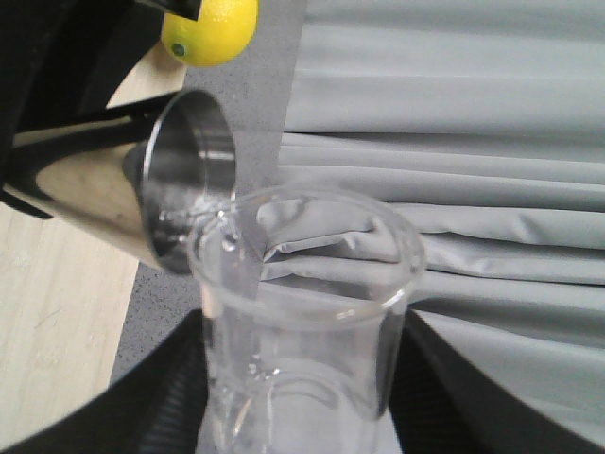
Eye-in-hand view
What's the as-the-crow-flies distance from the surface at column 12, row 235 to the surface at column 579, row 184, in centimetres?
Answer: 60.4
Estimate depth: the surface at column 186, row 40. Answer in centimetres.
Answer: 28.3
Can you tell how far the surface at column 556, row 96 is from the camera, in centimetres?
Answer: 62.8
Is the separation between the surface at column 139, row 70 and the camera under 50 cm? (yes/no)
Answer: Yes
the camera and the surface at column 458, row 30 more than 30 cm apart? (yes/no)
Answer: Yes
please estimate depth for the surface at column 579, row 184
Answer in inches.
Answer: 23.0
